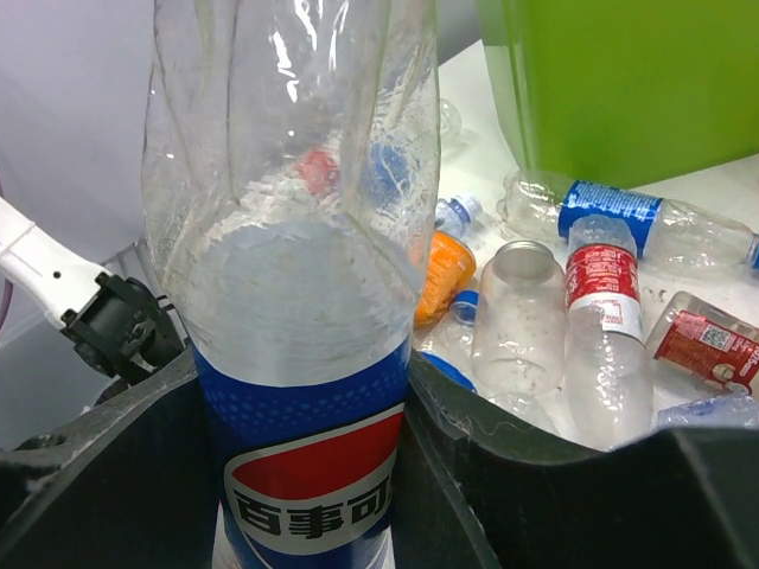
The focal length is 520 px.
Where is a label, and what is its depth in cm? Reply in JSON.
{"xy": [707, 349], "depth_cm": 35.3}
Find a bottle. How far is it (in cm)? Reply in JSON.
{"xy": [693, 243], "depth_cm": 43.8}
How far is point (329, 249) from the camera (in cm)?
7.4
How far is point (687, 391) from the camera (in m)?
0.375
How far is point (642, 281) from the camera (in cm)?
46.3
